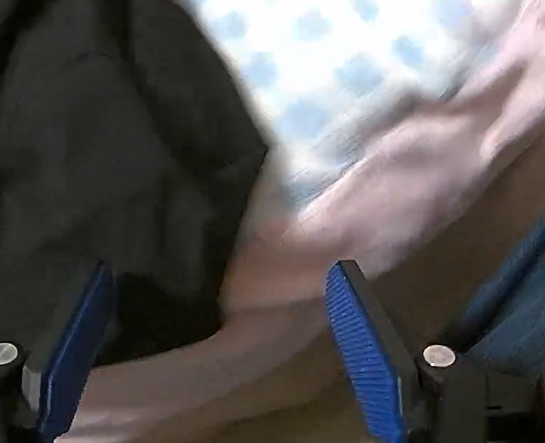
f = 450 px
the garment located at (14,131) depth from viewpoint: 157 mm.
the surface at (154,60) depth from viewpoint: 180 mm.
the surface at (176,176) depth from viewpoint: 151 mm.
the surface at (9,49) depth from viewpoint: 172 mm.
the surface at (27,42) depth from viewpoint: 173 mm.
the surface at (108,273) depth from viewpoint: 106 mm.
